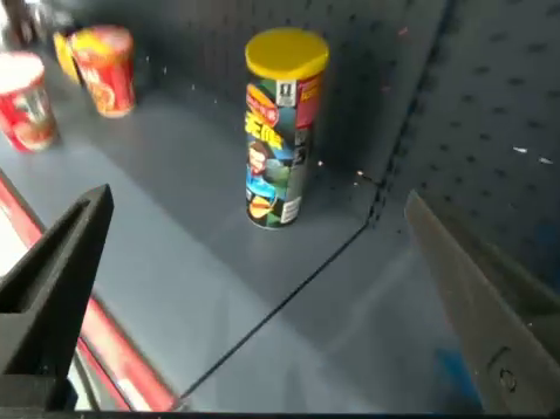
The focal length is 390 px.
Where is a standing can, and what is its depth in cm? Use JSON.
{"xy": [277, 129], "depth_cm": 36.3}
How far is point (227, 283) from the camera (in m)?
0.417
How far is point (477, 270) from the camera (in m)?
0.087
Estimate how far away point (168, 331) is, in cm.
37.9
